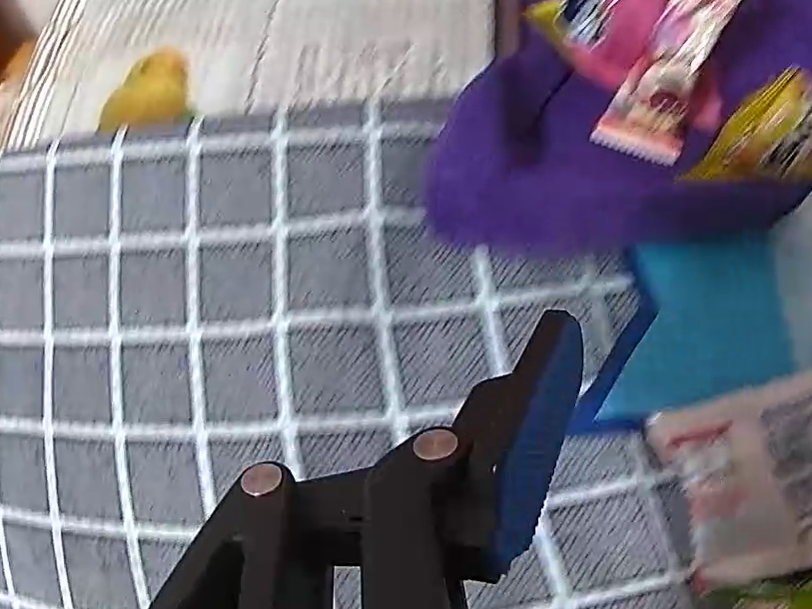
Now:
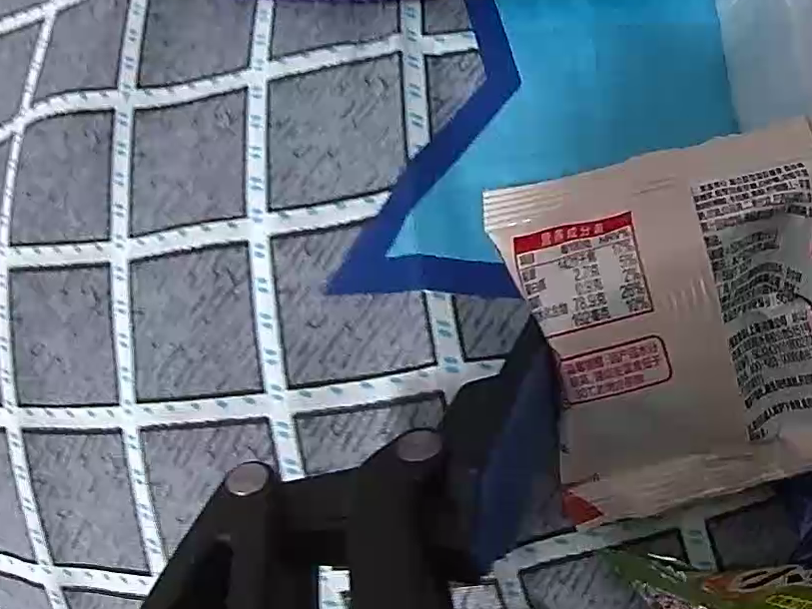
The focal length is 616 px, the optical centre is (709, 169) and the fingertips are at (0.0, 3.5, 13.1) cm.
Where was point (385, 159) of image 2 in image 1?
[587, 360]
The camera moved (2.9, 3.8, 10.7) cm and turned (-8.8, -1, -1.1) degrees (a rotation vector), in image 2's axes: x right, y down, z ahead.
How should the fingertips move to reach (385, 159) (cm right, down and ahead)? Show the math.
Match in image 1: (587, 360)
Lens distortion: too large to triangulate
Depth: about 12.4 cm
Right of the camera: about -7.2 cm
Down from the camera: about -0.2 cm
Offset = (right, down, depth) - fingertips = (-7.2, -0.2, 12.4) - (0.0, 3.5, 13.1) = (-7.2, -3.7, -0.7) cm
If I closed now, would that point be between the fingertips? no
